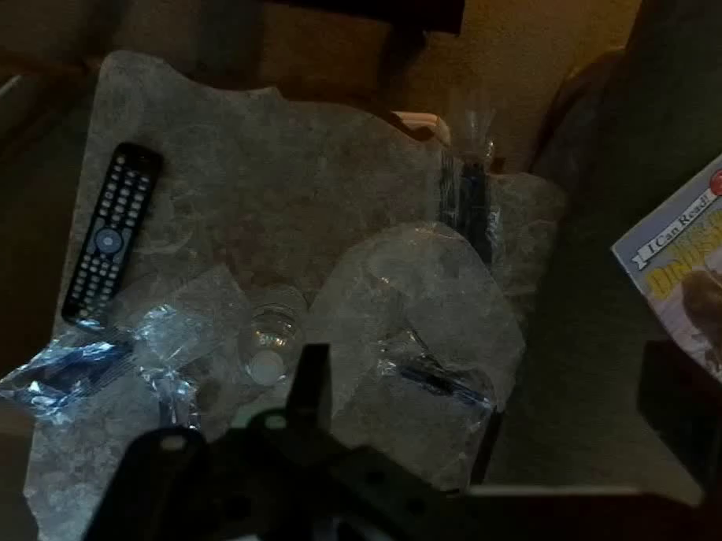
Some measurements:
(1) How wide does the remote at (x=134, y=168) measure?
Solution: 4.5 cm
